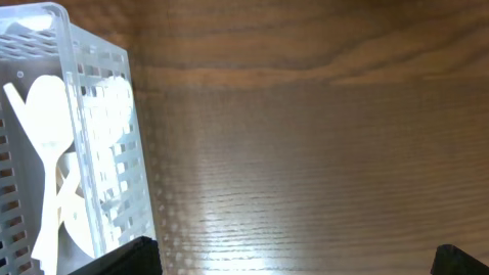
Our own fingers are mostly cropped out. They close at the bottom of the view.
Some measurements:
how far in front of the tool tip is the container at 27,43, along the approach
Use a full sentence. Moving straight along its axis, the tool tip reaches the level of the container at 27,43 after 15.3 centimetres.
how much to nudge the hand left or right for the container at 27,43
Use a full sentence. For the fingers to line up with the container at 27,43, the hand should shift 17.8 centimetres to the left.
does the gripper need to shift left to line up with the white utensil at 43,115 yes
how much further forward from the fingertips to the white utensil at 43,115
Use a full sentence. Counting only the direction the gripper points, the white utensil at 43,115 is ahead of the jaw tips by 16.9 centimetres.
